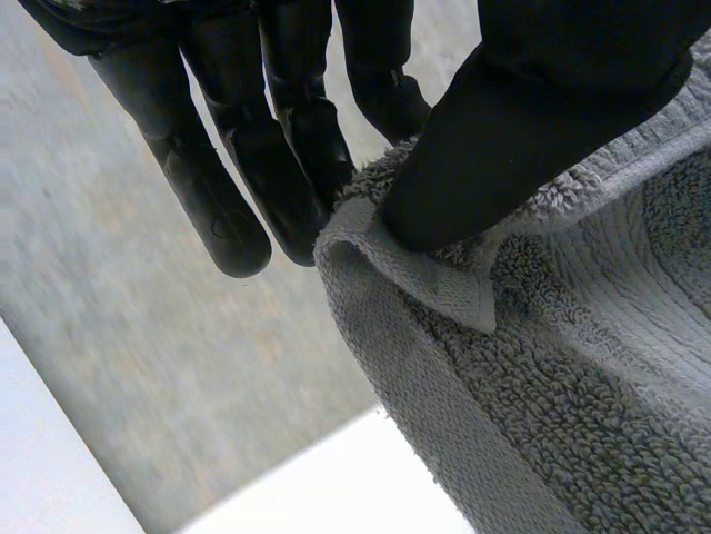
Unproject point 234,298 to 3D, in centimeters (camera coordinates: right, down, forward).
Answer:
(-16.3, 3.7, 58.4)

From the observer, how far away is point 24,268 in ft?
1.797

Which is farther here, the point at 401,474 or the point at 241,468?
the point at 241,468

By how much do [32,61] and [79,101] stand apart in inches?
2.71

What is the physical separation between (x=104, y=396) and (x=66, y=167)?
0.300 meters

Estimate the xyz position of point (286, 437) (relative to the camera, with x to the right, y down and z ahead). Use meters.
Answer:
(-0.098, 0.231, 0.602)

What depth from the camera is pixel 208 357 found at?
0.583 metres

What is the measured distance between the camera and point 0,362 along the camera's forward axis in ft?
1.638

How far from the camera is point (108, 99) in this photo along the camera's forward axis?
55.0cm

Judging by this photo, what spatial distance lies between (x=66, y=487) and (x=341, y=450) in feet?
1.037

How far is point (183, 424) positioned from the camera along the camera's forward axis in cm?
58.4

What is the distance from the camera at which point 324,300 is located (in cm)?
59.9

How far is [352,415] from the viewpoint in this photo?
0.612 meters

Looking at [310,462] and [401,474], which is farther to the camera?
[310,462]

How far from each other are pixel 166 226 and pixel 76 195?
11.7 cm

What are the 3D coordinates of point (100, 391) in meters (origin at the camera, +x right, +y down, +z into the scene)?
(-0.336, 0.158, 0.568)

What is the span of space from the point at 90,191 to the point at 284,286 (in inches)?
10.83

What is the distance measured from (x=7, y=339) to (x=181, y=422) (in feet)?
0.764

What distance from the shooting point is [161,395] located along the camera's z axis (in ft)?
1.896

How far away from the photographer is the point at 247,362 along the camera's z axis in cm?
59.0
